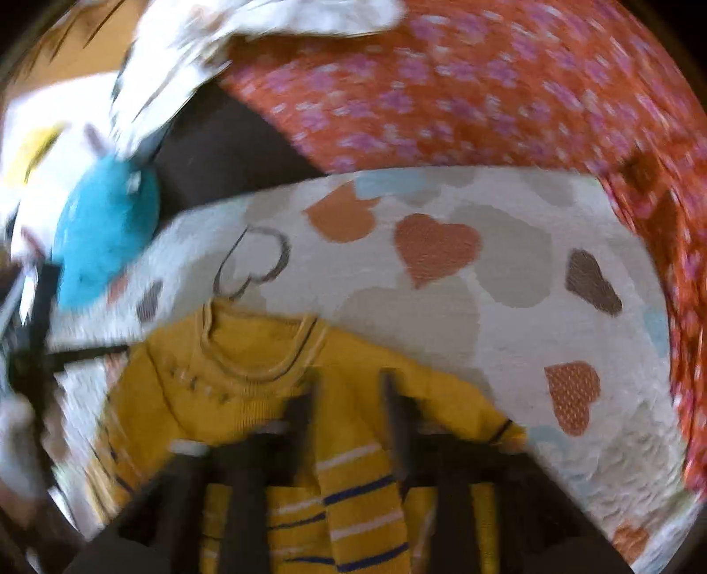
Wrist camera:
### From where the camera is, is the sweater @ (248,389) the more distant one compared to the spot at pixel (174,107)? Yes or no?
No.

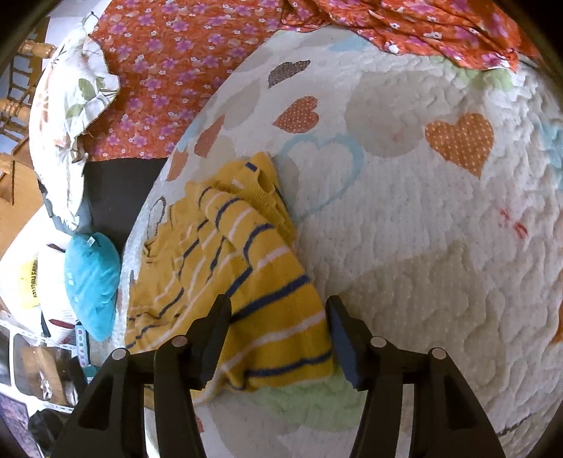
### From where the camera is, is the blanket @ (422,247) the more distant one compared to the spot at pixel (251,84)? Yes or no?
No.

